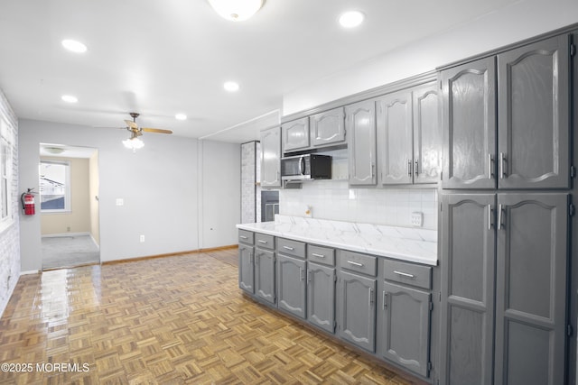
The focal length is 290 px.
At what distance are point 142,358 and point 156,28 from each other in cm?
257

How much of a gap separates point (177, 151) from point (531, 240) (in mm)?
6009

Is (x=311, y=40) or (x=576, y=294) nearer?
(x=576, y=294)

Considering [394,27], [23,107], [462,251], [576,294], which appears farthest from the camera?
[23,107]

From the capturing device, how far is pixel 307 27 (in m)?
2.15

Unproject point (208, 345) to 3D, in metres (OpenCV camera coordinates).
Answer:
(-0.71, 1.34, 2.54)

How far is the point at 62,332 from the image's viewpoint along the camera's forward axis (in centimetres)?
278

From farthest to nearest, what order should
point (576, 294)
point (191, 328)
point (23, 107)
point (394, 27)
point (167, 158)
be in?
1. point (167, 158)
2. point (23, 107)
3. point (191, 328)
4. point (394, 27)
5. point (576, 294)

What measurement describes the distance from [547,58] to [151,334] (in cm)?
354

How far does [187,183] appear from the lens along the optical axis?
20.7ft

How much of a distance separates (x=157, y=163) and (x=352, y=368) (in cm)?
526

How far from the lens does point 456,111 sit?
1.76m

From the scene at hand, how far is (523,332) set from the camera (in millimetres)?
1552

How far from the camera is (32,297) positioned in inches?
146

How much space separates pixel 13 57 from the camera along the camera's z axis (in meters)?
2.55

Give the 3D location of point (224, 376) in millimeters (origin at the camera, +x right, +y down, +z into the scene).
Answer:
(-471, 1344, 2121)

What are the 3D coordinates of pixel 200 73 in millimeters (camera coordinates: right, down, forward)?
(-911, -1220, 2977)

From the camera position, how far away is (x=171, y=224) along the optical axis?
6137 mm

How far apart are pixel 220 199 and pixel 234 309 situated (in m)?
3.81

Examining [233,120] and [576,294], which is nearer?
[576,294]

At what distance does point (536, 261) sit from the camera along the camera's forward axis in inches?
59.0

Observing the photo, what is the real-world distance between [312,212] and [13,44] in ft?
10.3

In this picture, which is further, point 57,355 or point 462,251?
point 57,355
